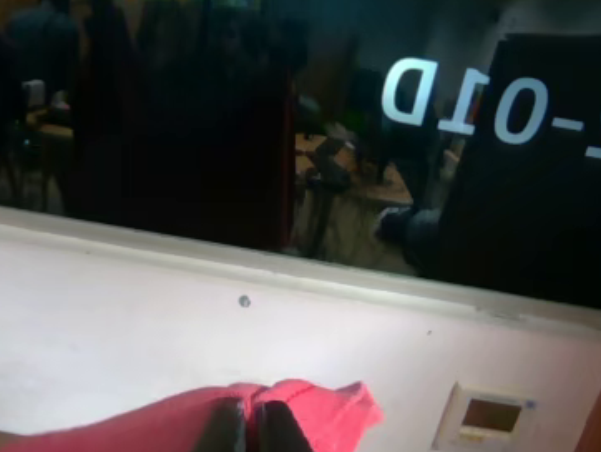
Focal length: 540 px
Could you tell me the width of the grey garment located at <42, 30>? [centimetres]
9.1 centimetres
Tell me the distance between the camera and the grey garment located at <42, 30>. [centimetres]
72.8 centimetres
